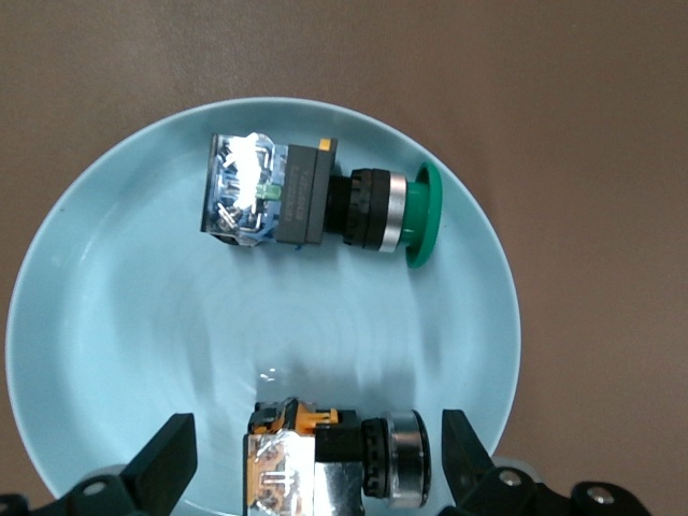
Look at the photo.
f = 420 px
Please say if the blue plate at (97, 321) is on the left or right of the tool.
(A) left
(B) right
A

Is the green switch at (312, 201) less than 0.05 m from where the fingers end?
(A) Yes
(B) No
B

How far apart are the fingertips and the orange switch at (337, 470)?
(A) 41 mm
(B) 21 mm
B

